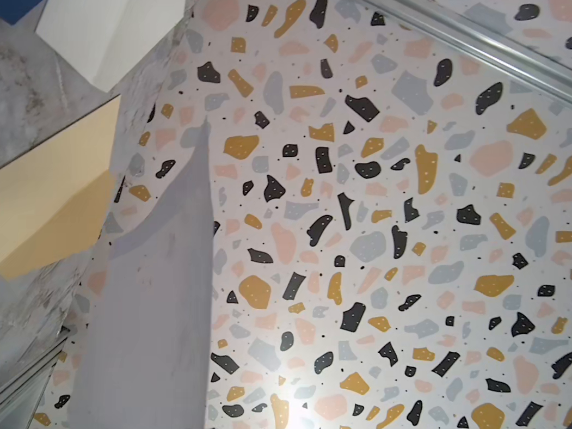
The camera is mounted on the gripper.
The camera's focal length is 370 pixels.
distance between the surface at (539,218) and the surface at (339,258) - 32.7 cm.
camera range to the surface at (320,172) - 67.2 cm.
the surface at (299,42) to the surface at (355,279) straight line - 39.4 cm.
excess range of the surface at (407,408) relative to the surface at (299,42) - 10.3 cm.
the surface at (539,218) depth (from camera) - 72.5 cm.
